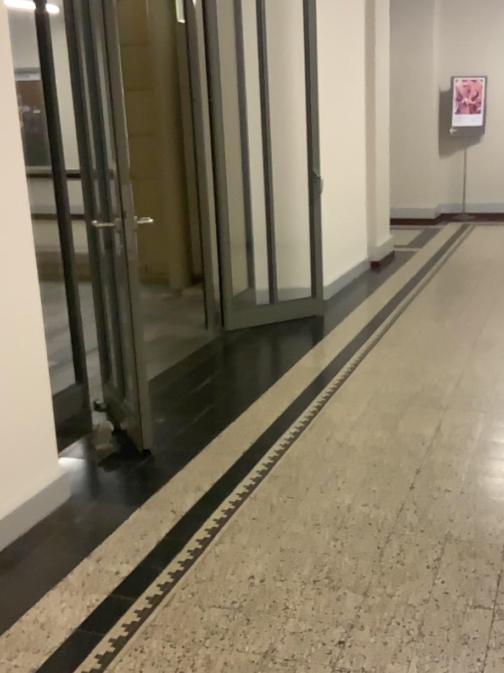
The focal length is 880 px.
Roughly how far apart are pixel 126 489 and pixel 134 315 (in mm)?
753

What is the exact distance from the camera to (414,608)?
105 inches

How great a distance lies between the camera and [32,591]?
2.91m

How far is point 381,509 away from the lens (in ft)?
11.0

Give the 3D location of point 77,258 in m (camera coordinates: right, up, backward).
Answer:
(-0.88, 0.39, -4.50)

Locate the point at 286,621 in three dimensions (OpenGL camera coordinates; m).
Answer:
(0.11, -0.86, -2.65)

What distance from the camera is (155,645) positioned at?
8.43ft

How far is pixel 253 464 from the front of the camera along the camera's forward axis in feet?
12.7

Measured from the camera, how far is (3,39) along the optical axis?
313 cm

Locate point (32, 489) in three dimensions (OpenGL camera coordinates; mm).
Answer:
(-829, -576, -3371)

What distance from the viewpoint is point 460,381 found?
481cm

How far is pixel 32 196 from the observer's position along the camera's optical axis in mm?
4488

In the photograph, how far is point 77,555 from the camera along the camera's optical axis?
313 centimetres
